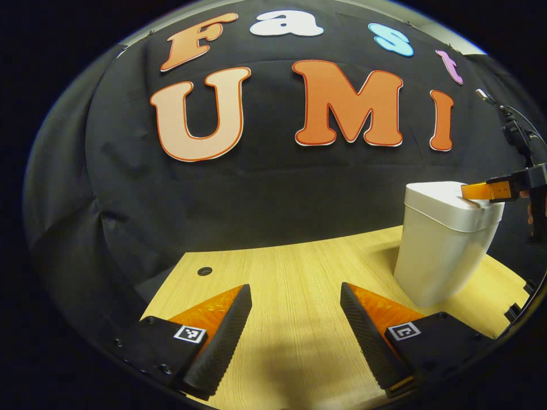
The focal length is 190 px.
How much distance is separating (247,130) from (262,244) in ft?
1.343

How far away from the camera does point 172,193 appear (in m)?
0.504

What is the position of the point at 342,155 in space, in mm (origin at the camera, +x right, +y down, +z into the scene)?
(192, -162, 477)

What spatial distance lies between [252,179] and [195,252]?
418mm

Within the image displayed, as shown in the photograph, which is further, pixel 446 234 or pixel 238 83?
pixel 238 83

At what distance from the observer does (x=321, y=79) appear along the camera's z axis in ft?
1.202

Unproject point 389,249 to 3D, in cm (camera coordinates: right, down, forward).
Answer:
(41.7, 18.5, 54.7)

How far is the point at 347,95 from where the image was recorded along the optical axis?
1.269 feet

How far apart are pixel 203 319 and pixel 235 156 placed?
1.459 ft

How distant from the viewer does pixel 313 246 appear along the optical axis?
611 mm

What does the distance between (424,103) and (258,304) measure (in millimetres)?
904

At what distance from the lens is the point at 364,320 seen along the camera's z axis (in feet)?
0.247

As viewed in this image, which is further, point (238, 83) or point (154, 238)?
point (154, 238)

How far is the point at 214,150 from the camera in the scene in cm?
44.5

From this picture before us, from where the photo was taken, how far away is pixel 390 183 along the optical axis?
1.636ft

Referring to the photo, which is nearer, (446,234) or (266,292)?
(446,234)

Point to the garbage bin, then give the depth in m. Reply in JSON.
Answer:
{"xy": [445, 245], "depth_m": 0.209}

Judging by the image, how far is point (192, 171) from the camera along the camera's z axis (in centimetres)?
47.9
